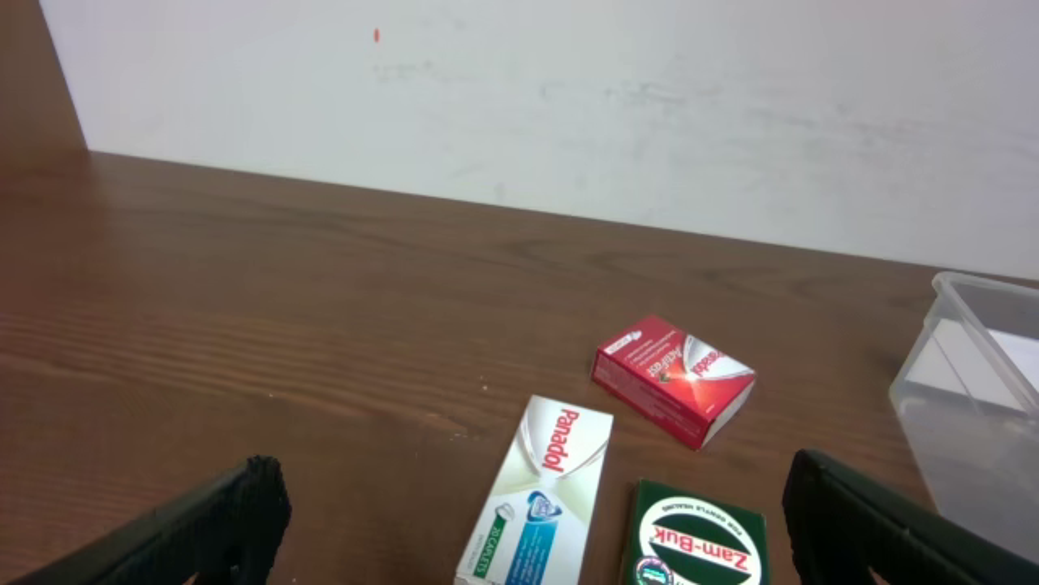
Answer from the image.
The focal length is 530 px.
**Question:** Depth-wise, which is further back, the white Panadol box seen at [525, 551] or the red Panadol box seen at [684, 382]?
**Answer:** the red Panadol box

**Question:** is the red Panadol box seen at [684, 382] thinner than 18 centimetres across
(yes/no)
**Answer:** yes

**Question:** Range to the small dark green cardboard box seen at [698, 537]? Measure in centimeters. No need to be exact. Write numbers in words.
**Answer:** twenty-five centimetres

